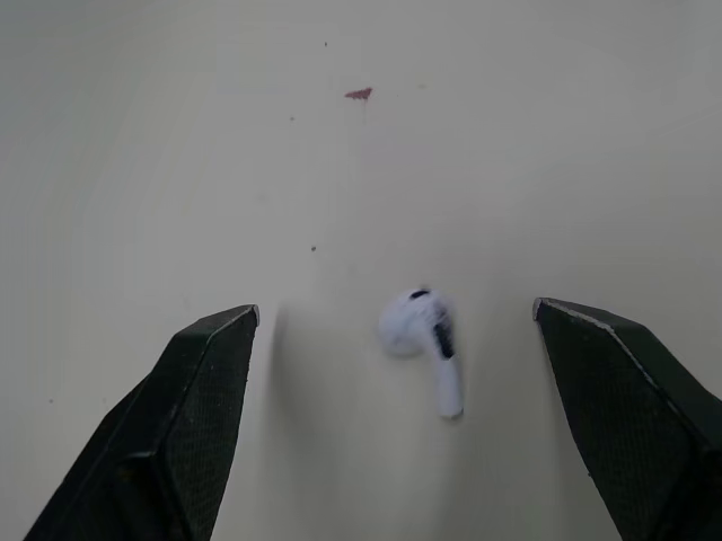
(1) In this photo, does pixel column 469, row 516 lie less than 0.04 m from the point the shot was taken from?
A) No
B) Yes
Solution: A) No
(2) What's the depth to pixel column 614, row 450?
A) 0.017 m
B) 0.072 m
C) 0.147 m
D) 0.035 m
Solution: B) 0.072 m
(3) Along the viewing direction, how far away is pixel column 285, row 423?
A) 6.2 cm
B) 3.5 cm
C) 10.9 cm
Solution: C) 10.9 cm
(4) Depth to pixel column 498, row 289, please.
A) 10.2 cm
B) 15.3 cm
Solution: A) 10.2 cm
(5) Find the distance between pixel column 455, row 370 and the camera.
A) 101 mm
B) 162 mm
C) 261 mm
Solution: A) 101 mm
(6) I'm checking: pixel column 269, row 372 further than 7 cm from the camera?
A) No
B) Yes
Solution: B) Yes
